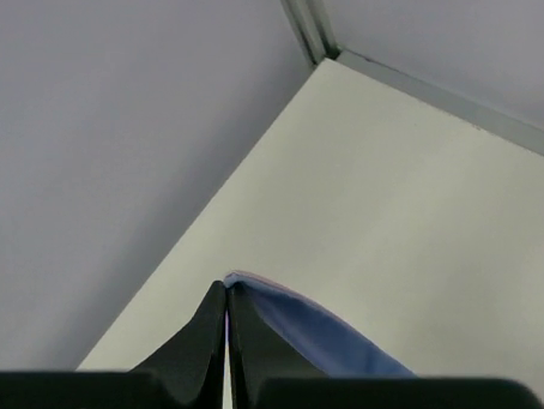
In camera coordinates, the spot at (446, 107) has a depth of 0.486 m.
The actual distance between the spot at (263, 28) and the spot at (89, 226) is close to 0.274 m.
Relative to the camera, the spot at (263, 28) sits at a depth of 0.506 m.
